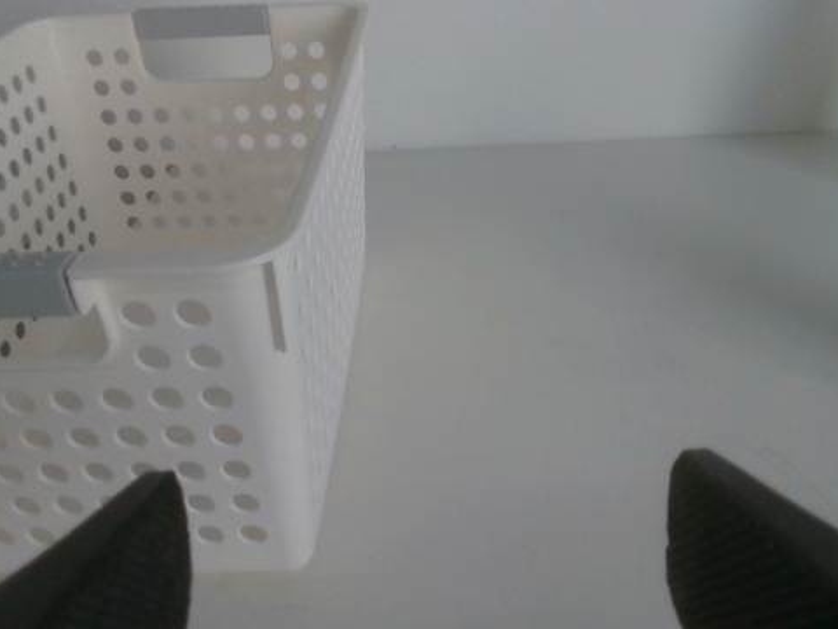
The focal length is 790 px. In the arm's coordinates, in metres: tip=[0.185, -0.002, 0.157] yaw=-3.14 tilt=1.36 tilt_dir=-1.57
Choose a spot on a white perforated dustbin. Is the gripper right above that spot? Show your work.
White perforated dustbin: at (114, 299)
Going straight down, the gripper lands: below the image
Offset right in the image ≈ -0.082 m
Offset up in the image ≈ 0.097 m
Image right, in the arm's axes = (cos(yaw), sin(yaw)) = (cos(-3.14), sin(-3.14)) = (-1.000, -0.002)
Image up, in the arm's axes = (-sin(yaw), cos(yaw)) = (0.002, -1.000)
Move = offset right · image right + offset up · image up = -0.082 · (-1.000, -0.002) + 0.097 · (0.002, -1.000) = (0.082, -0.097) m
Target = tip + move = (0.185, -0.002) + (0.082, -0.097) = (0.267, -0.099) m
Length of the move = √(0.082² + (-0.097)²) = 0.127 m
Lined up (within 0.02 m)? 0.127 ≥ 0.02, so no
